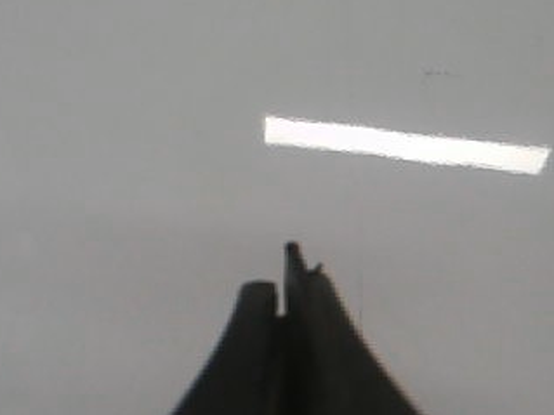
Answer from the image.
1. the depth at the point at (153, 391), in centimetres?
I'd say 30.5 centimetres.
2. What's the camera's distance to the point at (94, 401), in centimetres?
The depth is 30.7 centimetres.
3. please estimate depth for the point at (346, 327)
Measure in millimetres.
Roughly 100 millimetres.
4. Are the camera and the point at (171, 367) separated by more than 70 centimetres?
no
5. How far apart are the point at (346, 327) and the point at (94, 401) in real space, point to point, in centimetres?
About 22.6 centimetres apart.
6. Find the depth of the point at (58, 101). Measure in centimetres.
Estimated at 32.7 centimetres.
